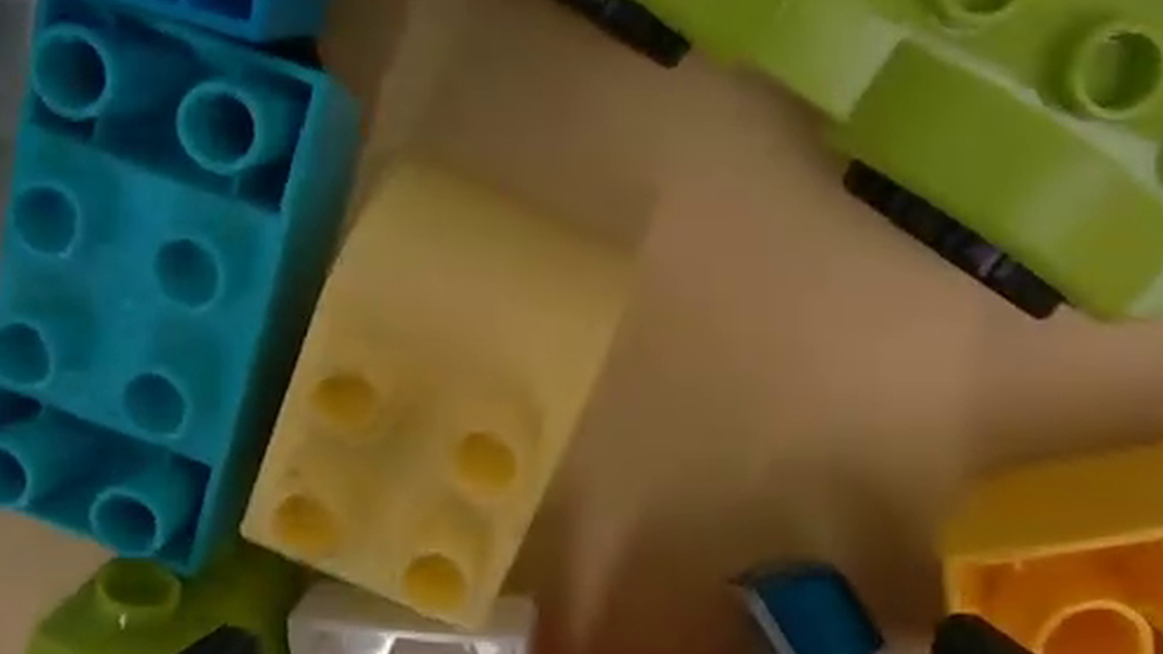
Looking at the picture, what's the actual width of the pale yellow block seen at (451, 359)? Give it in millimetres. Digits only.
32
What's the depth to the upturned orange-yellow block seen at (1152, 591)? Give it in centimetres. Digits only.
11.0
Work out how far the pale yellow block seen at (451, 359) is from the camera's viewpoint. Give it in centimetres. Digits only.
10.5
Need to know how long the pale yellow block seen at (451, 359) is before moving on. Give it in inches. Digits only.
2.0
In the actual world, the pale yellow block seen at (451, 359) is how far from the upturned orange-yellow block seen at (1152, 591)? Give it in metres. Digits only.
0.089
